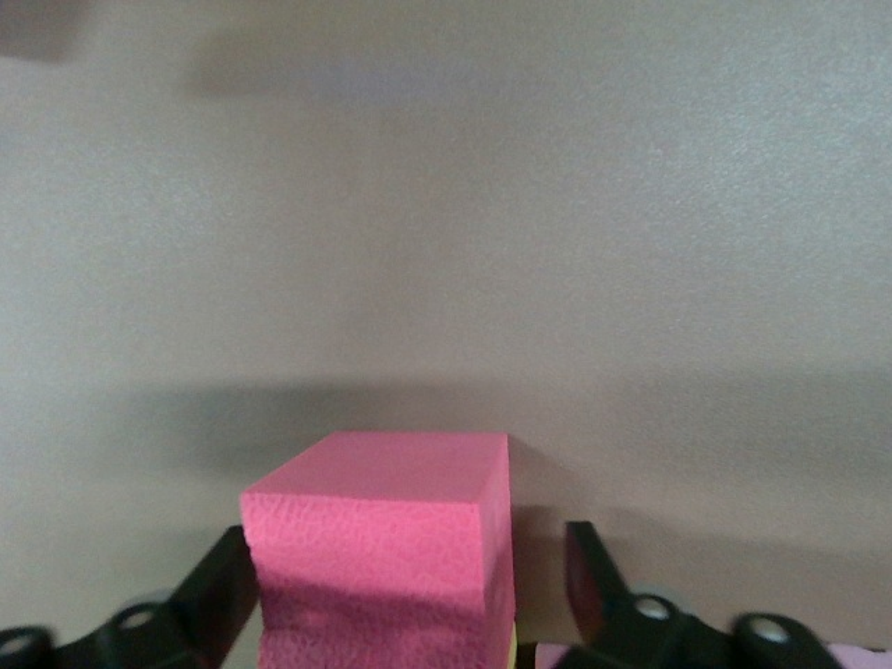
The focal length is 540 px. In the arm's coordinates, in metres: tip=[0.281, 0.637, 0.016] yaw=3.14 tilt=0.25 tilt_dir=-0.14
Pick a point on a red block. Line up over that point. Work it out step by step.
Red block: at (379, 538)
Spot straight below the gripper: (414, 532)
Gap right in the picture ~ 0.006 m (measured in the arm's xy plane; from this camera angle, the point appears left of the landing spot)
Gap up in the picture ~ 0.019 m
Picture right, in the arm's axes = (cos(yaw), sin(yaw)) = (cos(3.14), sin(3.14)) = (-1.000, 0.002)
Picture up, in the arm's axes = (-sin(yaw), cos(yaw)) = (-0.002, -1.000)
Move = gap right * picture right + gap up * picture up = 0.006 * (-1.000, 0.002) + 0.019 * (-0.002, -1.000) = (-0.006, -0.019) m
Goal = tip + move = (0.281, 0.637) + (-0.006, -0.019) = (0.275, 0.618) m
Length of the move = sqrt((-0.006)**2 + (-0.019)**2) = 0.01992 m
Already lined up (within 0.02 m)? 0.01992 < 0.02, so yes
